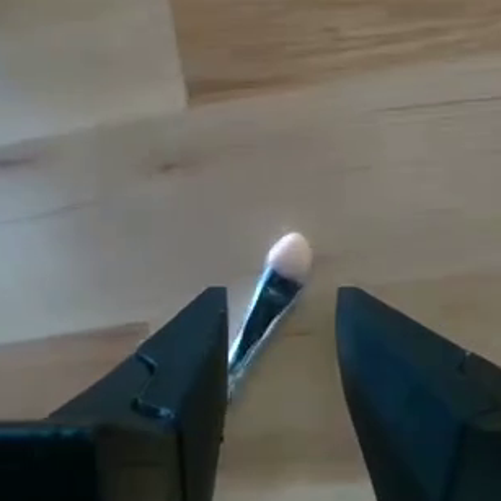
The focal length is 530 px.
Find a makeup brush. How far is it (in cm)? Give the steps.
Pixel: (289, 257)
Edge pixels: (241, 382), (299, 233)
Size in the image = sqrt((299 - 241)^2 + (382 - 233)^2) = 160 px
Real size ≈ 3.6 cm
Distance from the camera = focal length * real size / size in the image = 530 * 3.6 / 160 = 11.9 cm
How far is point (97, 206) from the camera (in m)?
0.12
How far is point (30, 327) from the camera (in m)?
0.12
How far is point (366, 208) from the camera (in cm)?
11.2
